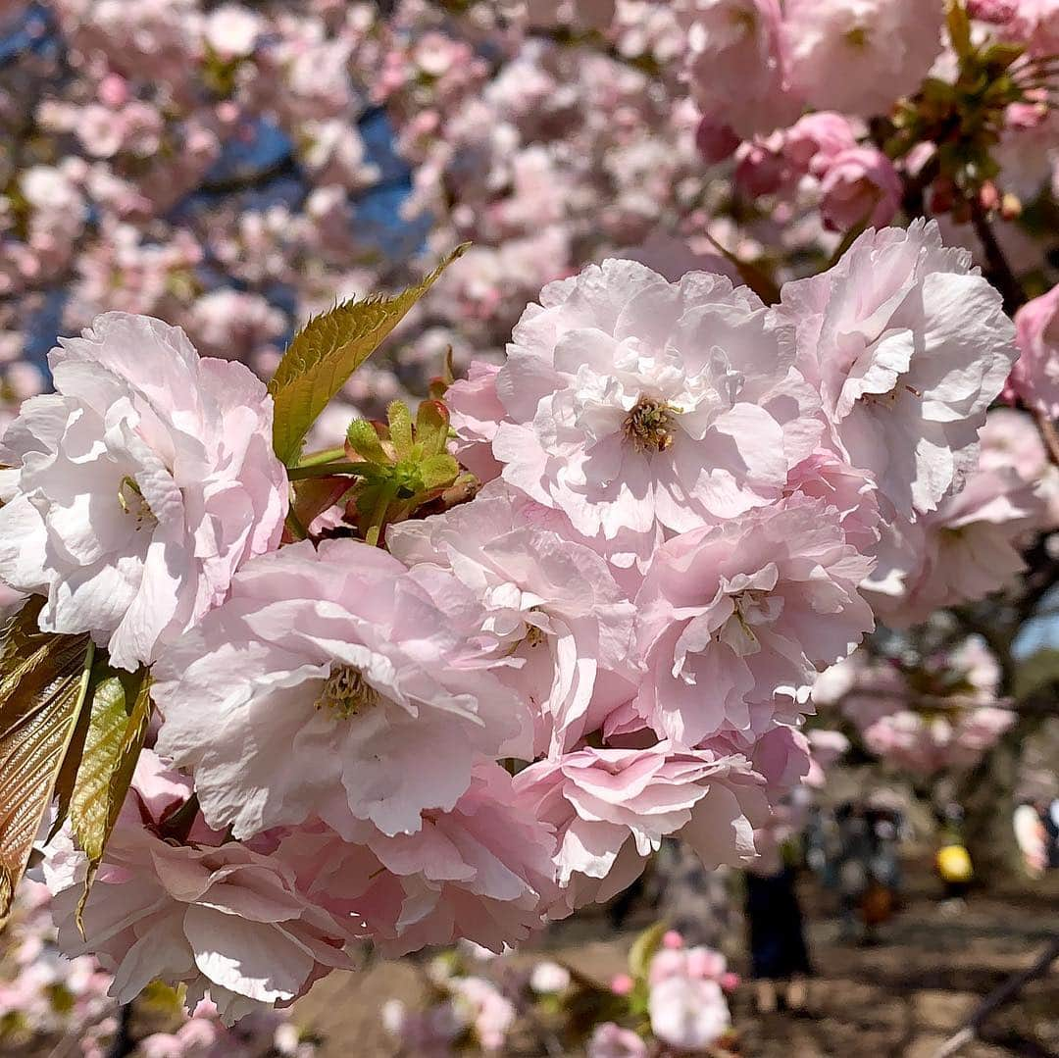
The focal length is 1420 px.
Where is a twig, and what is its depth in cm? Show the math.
Location: (996, 260)
Edge pixels: (970, 196), (1017, 307)
Span in pixels = √((1017 - 970)² + (307 - 196)²) = 121 px
Real span ≈ 2.6 cm
Distance from the camera = focal length × real span / span in pixels = 1420 × 2.6 / 121 = 30.5 cm
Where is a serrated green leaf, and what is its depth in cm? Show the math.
Location: (108, 759)
Edge pixels: (78, 925), (125, 673)
Span in pixels = √((125 - 78)² + (925 - 673)²) = 256 px
Real span ≈ 3.4 cm
Distance from the camera = focal length × real span / span in pixels = 1420 × 3.4 / 256 = 18.9 cm
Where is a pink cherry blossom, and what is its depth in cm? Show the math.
Location: (333, 691)
Edge pixels: (162, 711), (492, 676)
Span in pixels = √((492 - 162)² + (711 - 676)²) = 332 px
Real span ≈ 4.4 cm
Distance from the camera = focal length × real span / span in pixels = 1420 × 4.4 / 332 = 18.8 cm
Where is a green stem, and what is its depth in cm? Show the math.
Location: (327, 470)
Edge pixels: (287, 474), (371, 465)
Span in pixels = √((371 - 287)² + (474 - 465)²) = 84 px
Real span ≈ 1.2 cm
Distance from the camera = focal length × real span / span in pixels = 1420 × 1.2 / 84 = 20.3 cm
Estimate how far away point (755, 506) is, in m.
0.199
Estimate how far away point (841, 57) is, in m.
0.296
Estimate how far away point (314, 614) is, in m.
0.184
